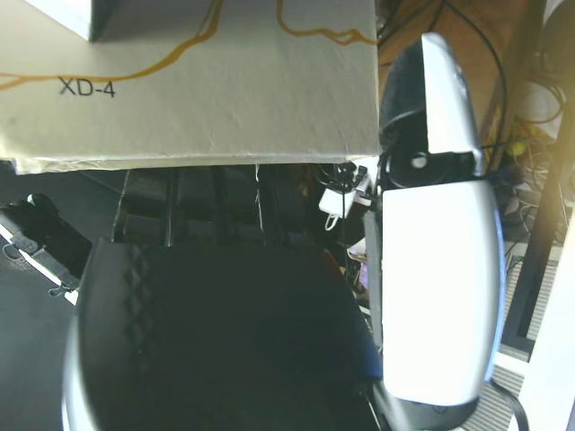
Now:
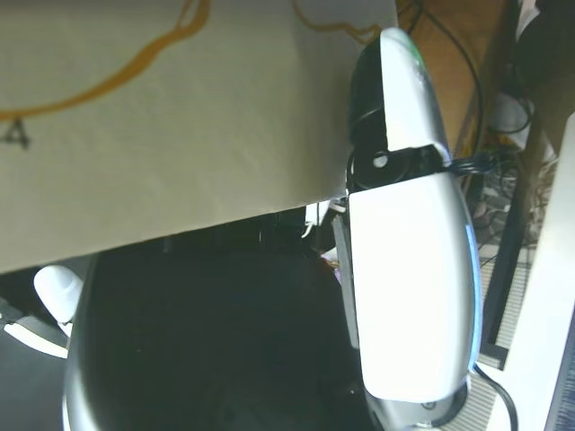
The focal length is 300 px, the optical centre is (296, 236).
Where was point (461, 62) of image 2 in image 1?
[485, 51]
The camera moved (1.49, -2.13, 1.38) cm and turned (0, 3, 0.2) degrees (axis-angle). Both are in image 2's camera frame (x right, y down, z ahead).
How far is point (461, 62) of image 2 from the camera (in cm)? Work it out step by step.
Match in image 1: (485, 51)
Lens distortion: too large to triangulate
Depth by eye ~ 53.3 cm
